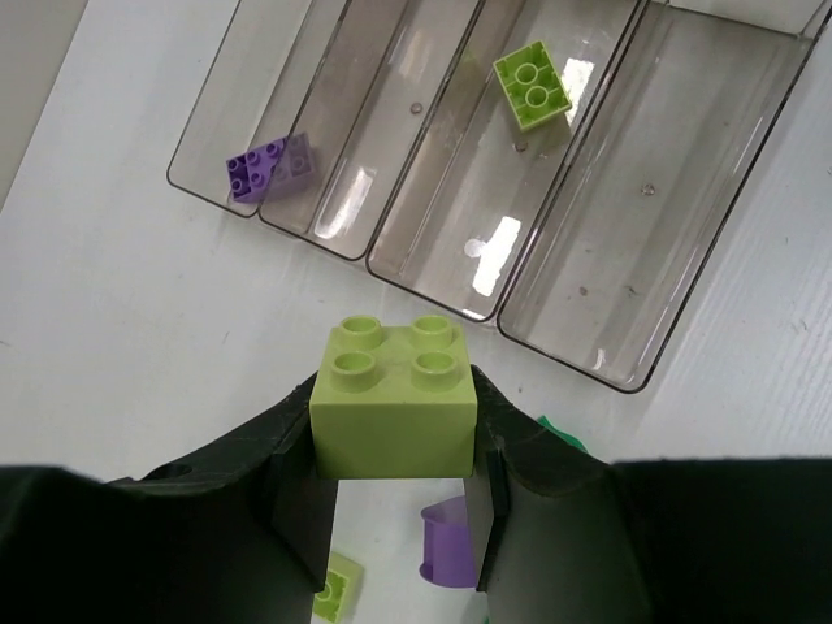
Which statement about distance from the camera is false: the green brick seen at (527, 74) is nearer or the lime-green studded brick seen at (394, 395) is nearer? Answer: the green brick is nearer
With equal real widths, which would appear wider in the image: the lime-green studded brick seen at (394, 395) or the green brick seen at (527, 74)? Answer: the lime-green studded brick
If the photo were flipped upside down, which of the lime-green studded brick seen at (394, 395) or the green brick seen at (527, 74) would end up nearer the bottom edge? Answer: the green brick
